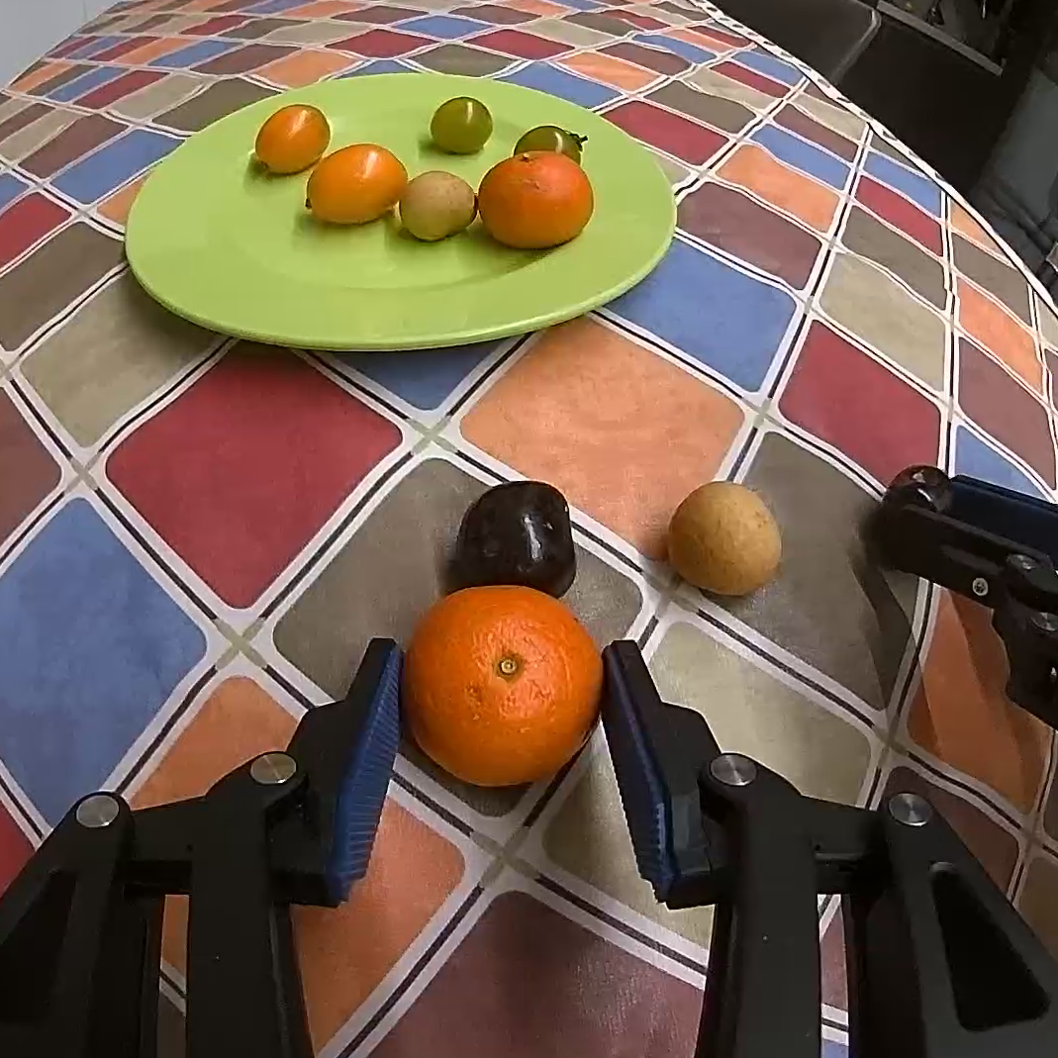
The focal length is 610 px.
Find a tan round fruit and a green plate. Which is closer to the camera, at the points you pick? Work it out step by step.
Tan round fruit: at (725, 545), depth ≈ 13.3 cm
Green plate: at (225, 246), depth ≈ 19.1 cm
Comparison: 13.3 < 19.1
Closer: tan round fruit
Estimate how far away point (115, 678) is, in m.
0.121
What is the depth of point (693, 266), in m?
0.222
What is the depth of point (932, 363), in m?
0.216
